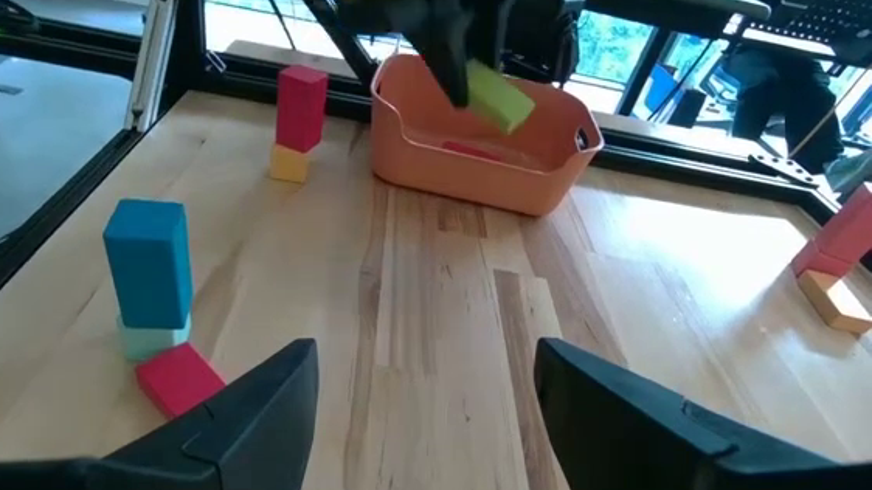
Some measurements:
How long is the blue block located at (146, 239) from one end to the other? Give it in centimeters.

I'd say 6.6 centimeters.

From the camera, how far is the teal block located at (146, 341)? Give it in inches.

Roughly 10.5 inches.

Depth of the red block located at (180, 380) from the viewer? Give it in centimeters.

25.8 centimeters from the camera.

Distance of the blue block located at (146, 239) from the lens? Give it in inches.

Maybe 8.8 inches.

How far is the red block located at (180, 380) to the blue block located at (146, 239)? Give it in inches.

Close to 3.1 inches.

